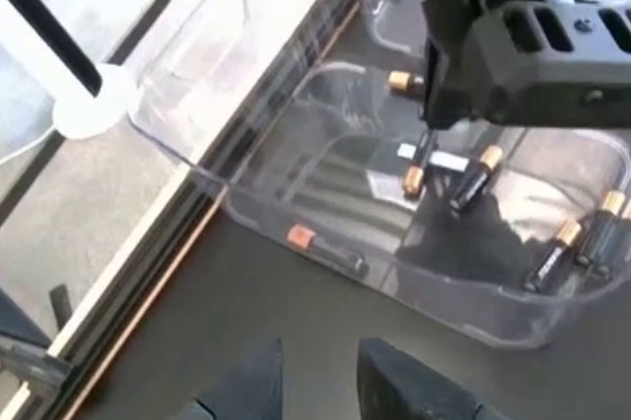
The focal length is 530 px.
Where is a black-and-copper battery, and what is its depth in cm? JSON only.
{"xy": [482, 168], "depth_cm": 31.4}
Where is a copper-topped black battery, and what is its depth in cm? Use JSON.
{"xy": [597, 239], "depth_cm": 27.7}
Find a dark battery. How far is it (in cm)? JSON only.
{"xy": [345, 259], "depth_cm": 31.2}
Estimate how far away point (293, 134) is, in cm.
37.8
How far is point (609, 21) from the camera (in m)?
0.160
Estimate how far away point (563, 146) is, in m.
0.310
